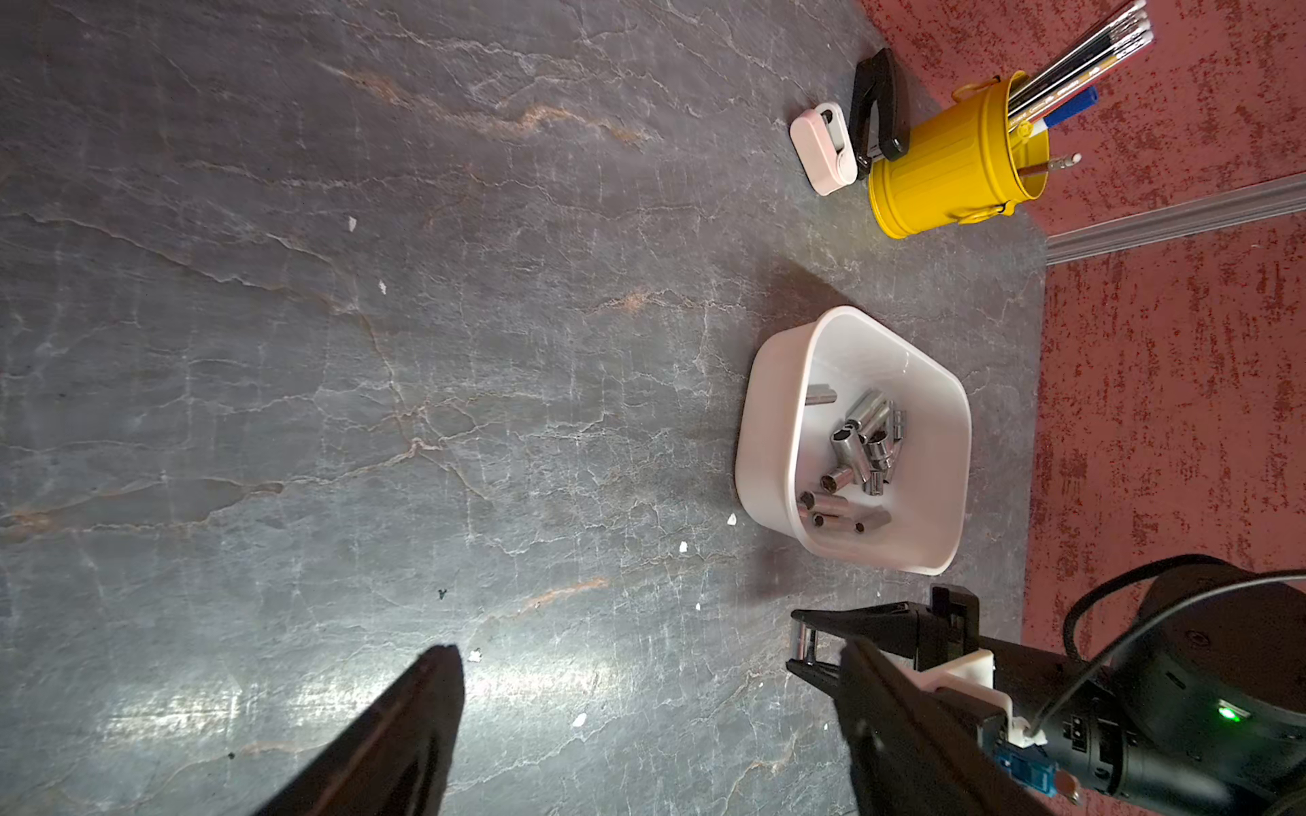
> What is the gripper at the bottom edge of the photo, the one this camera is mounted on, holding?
Nothing
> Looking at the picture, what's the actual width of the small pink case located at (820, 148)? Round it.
4cm.
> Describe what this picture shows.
A grey marble-patterned surface holds a pale bin of metal sockets, a yellow bucket of pencils, a black stapler and a small pink item, with a black robot arm gripping a small shiny piece beside the bin and another gripper's dark fingers at the bottom edge.
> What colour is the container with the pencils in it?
Yellow
